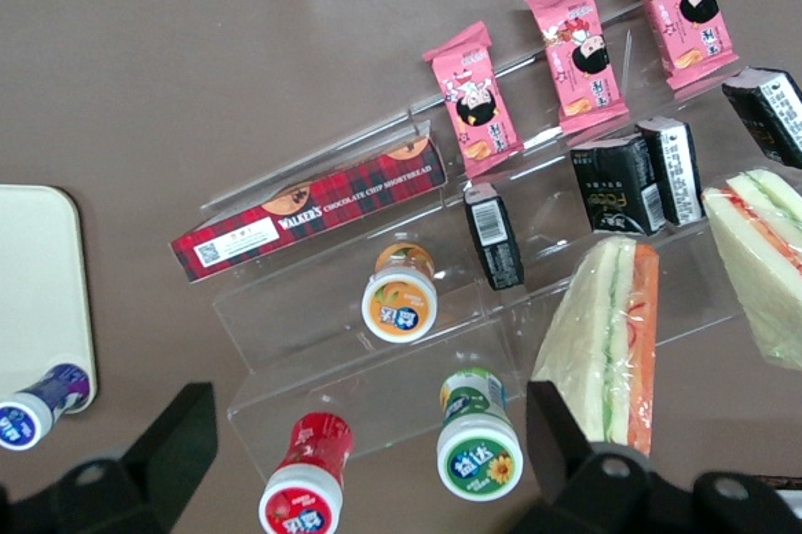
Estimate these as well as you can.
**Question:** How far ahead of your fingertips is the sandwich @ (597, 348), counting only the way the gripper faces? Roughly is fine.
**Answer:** 18 centimetres

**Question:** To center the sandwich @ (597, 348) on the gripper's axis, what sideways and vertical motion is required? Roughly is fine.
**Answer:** right by 13 centimetres and down by 6 centimetres

